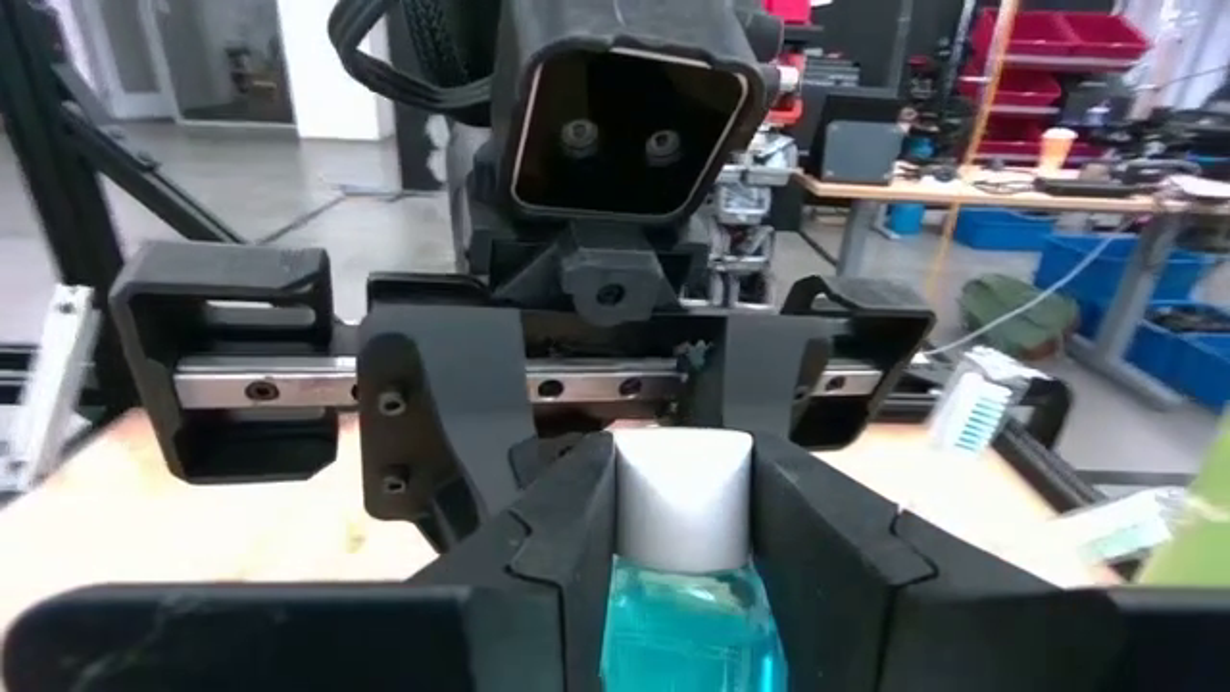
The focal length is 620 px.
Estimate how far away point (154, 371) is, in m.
0.118
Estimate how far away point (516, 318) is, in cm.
12.1
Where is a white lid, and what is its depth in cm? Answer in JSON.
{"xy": [685, 464], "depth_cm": 9.2}
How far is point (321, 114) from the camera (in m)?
5.032
